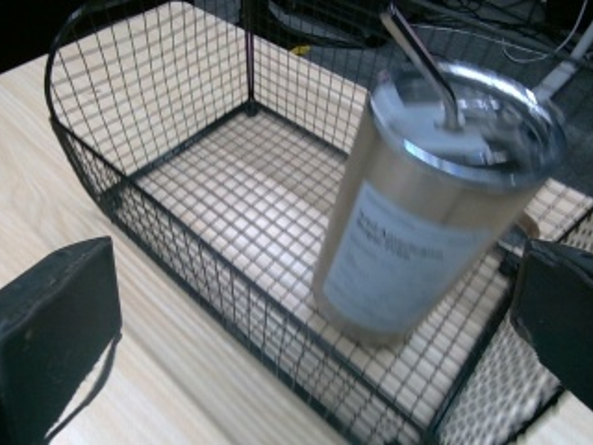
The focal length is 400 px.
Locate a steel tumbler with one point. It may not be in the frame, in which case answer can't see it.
x=417, y=203
